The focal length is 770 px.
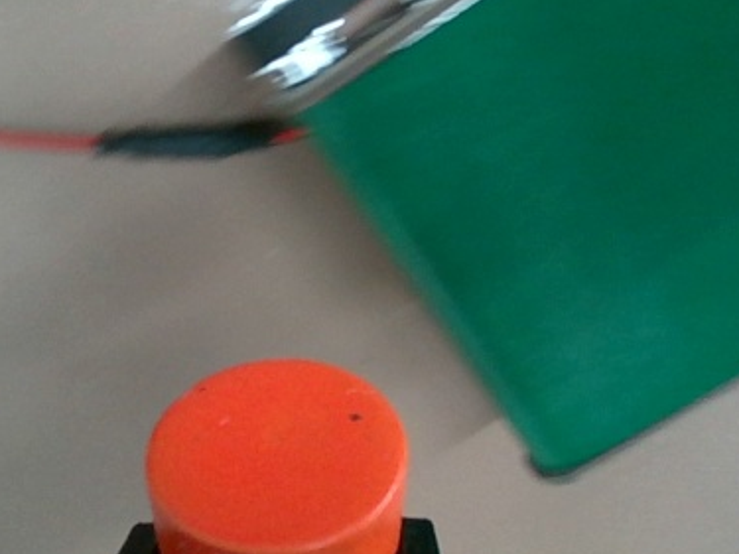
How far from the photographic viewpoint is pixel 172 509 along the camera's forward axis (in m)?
0.12

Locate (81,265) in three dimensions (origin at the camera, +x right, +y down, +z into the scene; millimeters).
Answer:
(-105, -4, 274)

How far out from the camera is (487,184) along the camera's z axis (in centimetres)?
21.2

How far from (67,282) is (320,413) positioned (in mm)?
172

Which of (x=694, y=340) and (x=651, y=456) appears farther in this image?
(x=651, y=456)

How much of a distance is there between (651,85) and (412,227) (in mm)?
73

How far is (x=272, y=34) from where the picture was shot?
188 millimetres

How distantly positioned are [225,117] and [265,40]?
7.5cm

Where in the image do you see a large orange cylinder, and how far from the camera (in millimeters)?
(278, 521), 121 millimeters

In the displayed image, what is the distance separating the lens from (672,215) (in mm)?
223

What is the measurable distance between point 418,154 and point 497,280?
0.05 metres

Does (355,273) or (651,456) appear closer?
(355,273)

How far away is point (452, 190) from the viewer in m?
0.21

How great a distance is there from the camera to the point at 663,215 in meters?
0.22

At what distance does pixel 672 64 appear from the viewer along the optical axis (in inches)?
8.05

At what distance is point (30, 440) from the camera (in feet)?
0.99

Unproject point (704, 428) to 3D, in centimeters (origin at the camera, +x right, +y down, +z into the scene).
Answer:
(15.0, 6.8, 34.9)

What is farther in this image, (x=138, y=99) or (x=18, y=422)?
(x=18, y=422)
